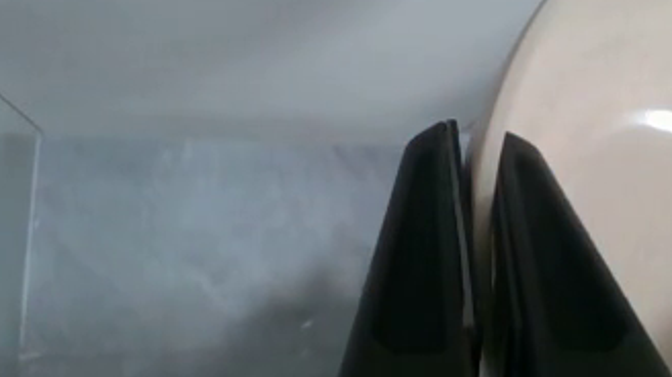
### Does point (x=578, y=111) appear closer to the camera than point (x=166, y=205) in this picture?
Yes

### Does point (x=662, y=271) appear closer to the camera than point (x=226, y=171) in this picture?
Yes

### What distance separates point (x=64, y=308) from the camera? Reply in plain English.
Maybe 29.9 inches.

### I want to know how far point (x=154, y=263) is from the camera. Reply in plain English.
Maybe 30.5 inches.

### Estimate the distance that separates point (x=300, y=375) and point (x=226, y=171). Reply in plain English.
My estimate is 10.0 inches.

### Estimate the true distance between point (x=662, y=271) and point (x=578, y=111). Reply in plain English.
1.9 inches or so.

